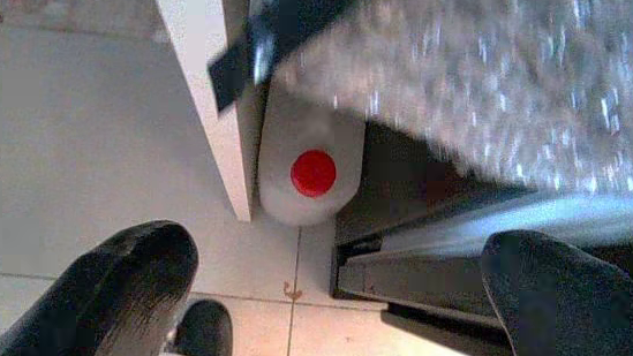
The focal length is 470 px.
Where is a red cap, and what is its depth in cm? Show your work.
Pixel: (311, 171)
Edges: (294, 187), (333, 160)
Size in pixels = sqrt((333 - 294)^2 + (187 - 160)^2) = 47 px
Physical size ≈ 4.8 cm
Depth = focal length * physical size / size in pixels = 470 * 4.8 / 47 = 48.0 cm
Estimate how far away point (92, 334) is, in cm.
6.4
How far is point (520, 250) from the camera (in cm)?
9.3
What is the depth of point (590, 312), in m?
0.07
